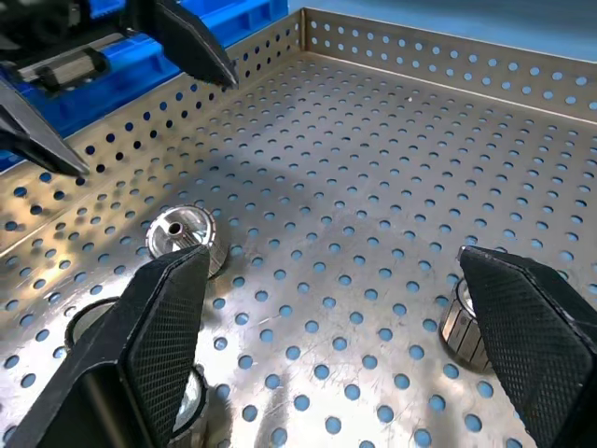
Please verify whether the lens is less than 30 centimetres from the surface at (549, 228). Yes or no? yes
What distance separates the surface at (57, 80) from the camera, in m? around 0.162 metres
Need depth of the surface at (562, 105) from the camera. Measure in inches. around 10.7 inches
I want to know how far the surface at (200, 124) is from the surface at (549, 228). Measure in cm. around 25.6 centimetres
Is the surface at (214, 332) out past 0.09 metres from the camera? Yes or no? yes
